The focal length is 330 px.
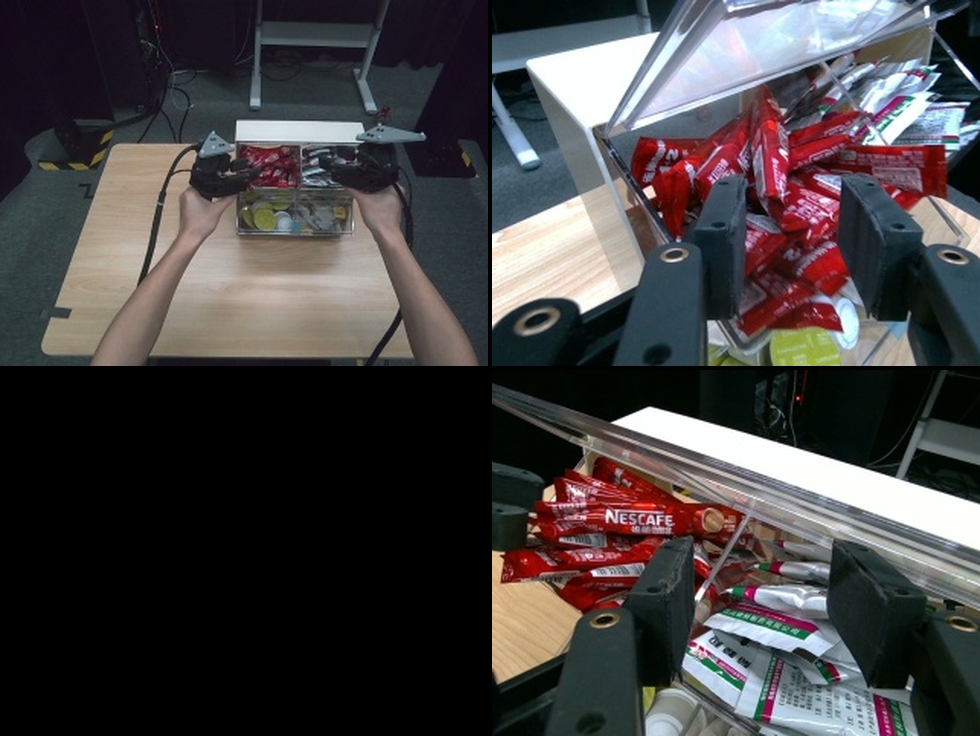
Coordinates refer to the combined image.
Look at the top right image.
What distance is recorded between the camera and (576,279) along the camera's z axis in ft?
1.143

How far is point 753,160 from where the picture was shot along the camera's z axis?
0.465 feet

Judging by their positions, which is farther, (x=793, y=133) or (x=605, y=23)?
(x=605, y=23)

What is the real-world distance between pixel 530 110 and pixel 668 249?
1.989 m

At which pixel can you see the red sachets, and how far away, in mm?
(780, 174), 122 mm

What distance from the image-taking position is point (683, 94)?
0.096 m

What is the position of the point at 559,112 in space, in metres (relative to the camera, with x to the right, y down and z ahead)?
(-0.068, -0.028, 0.134)

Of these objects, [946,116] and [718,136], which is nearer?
[718,136]

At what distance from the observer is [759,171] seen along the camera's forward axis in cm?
12.6

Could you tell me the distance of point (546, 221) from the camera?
1.314ft

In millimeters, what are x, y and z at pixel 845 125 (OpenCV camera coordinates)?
(55, -29, 162)

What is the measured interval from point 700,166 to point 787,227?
4.1 cm

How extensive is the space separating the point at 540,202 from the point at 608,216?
4.337ft

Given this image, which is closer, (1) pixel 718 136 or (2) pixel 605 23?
(1) pixel 718 136

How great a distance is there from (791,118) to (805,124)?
1.0 cm

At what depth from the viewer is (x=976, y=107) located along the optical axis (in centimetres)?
23.9

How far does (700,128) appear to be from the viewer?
0.555 feet

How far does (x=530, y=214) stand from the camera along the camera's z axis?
4.094ft
